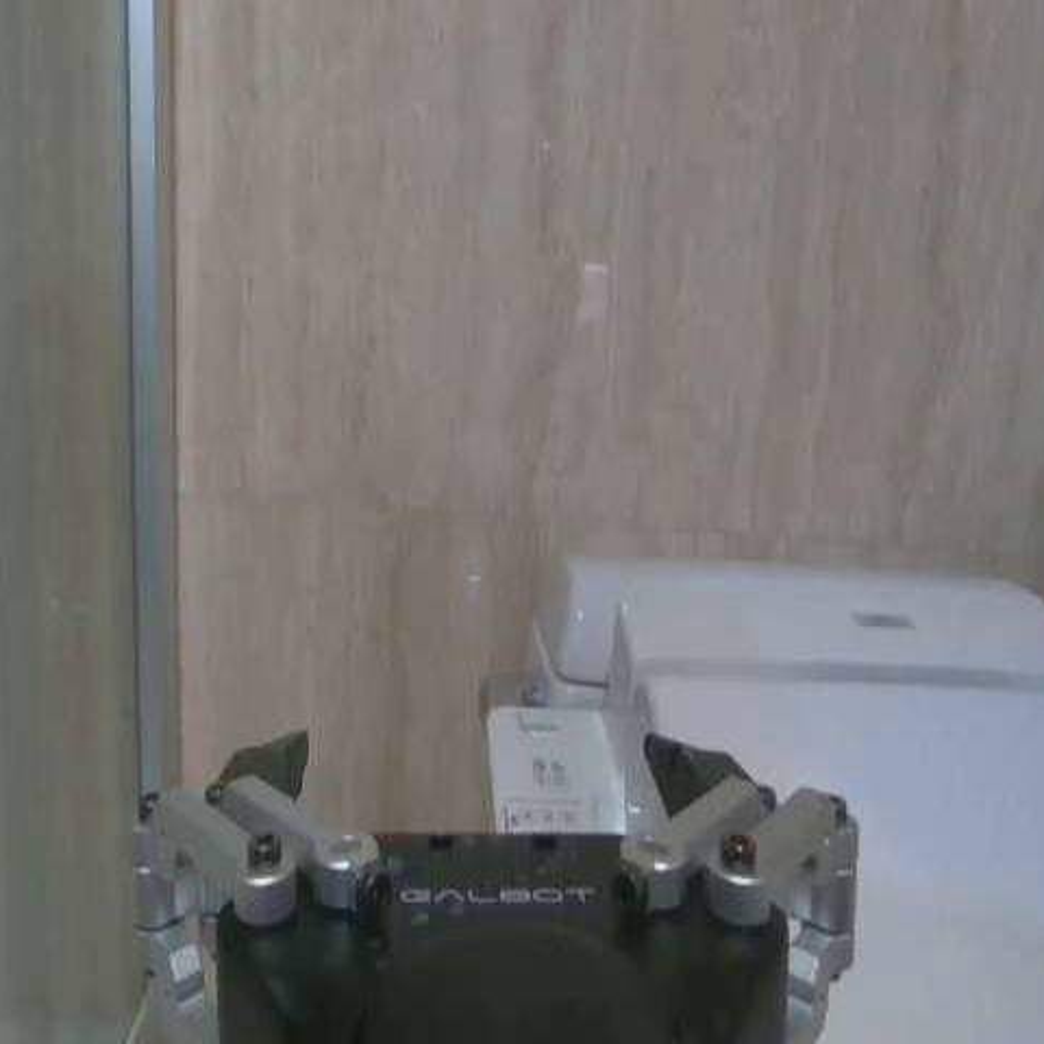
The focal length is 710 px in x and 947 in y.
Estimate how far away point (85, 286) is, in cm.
66.4
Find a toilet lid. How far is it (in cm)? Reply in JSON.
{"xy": [925, 742], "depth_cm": 39.9}
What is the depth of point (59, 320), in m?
0.67
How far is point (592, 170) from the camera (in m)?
0.68
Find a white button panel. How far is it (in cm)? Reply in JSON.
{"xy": [560, 779], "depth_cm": 47.7}
